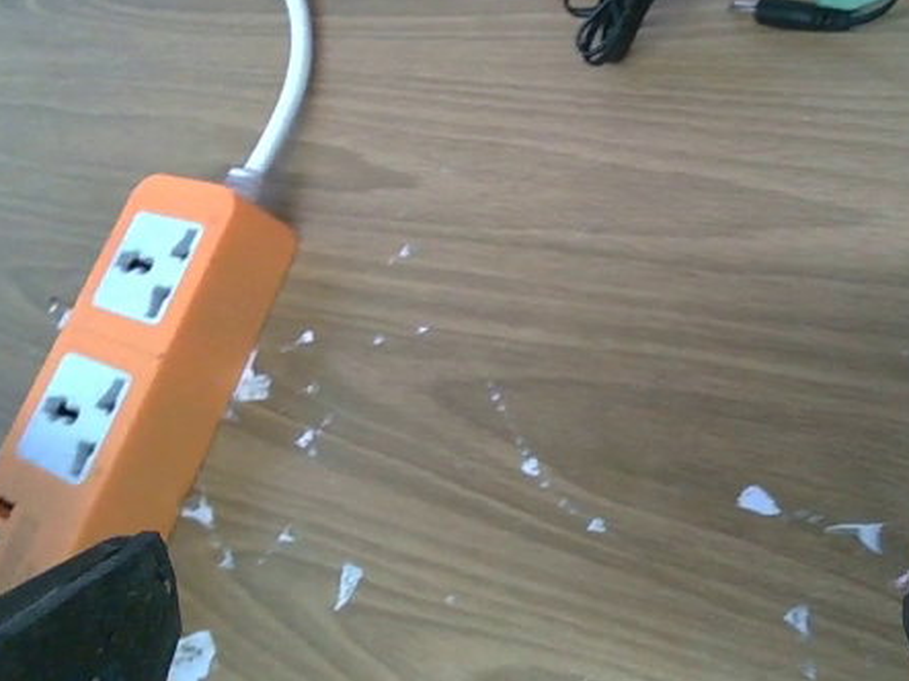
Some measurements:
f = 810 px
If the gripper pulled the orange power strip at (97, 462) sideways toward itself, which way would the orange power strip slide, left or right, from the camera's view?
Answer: Right.
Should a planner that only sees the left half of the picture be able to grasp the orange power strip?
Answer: Yes.
